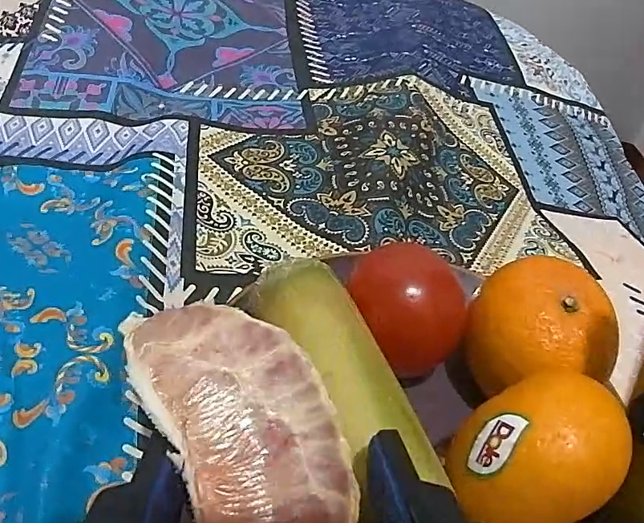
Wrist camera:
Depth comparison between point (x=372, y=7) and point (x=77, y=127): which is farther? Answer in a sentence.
Of point (x=372, y=7) and point (x=77, y=127), the one sitting further away is point (x=372, y=7).

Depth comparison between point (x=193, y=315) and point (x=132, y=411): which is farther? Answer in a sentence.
Of point (x=193, y=315) and point (x=132, y=411), the one sitting further away is point (x=132, y=411).

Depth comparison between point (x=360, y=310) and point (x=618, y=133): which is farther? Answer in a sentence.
Of point (x=360, y=310) and point (x=618, y=133), the one sitting further away is point (x=618, y=133).

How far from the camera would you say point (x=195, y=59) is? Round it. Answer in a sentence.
From where the picture was taken, point (x=195, y=59) is about 33cm away.

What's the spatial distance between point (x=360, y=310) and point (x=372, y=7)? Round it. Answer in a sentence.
The Euclidean distance from point (x=360, y=310) to point (x=372, y=7) measures 36cm.

